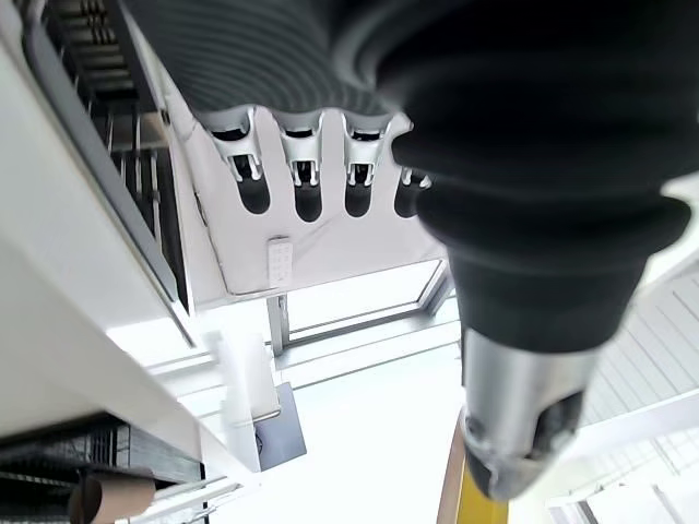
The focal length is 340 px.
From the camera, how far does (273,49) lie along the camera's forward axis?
0.064 m

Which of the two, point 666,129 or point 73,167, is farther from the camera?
point 73,167

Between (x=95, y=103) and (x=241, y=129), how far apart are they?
0.467m

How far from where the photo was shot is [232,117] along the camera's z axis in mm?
91

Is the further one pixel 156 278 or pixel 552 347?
pixel 156 278

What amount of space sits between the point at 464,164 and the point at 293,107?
4.6cm

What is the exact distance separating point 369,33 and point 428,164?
2.2 centimetres

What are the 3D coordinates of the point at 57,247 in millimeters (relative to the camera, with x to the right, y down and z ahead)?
(-126, -14, 144)

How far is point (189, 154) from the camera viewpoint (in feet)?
2.240

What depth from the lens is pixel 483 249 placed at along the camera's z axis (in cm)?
5.7

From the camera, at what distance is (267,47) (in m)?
0.064

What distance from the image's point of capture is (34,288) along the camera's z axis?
136 mm

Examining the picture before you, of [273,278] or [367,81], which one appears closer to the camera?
[367,81]

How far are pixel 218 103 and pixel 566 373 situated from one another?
0.318 feet

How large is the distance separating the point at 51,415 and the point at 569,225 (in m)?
0.422

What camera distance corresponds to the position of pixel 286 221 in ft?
3.066

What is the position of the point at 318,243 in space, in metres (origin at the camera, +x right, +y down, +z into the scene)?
(-0.117, -0.117, 1.070)

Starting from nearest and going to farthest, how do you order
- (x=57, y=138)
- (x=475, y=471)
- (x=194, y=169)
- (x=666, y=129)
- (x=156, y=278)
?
(x=666, y=129)
(x=475, y=471)
(x=57, y=138)
(x=156, y=278)
(x=194, y=169)

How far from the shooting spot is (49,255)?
0.138m

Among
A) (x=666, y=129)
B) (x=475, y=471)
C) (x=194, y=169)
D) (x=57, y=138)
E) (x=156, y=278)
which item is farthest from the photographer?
(x=194, y=169)

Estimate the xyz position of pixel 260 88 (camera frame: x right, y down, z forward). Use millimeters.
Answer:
(-21, -42, 75)

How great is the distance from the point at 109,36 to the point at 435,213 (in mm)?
521

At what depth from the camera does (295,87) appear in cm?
7.3
